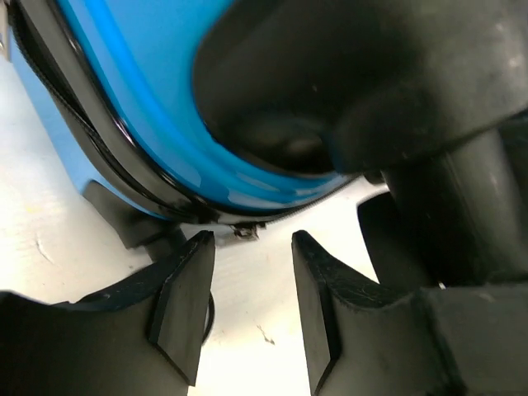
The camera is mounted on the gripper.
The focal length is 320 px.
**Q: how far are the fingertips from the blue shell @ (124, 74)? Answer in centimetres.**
Around 8.7cm.

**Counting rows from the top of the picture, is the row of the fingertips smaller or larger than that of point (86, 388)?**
Smaller.

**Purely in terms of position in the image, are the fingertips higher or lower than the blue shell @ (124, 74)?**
Lower.

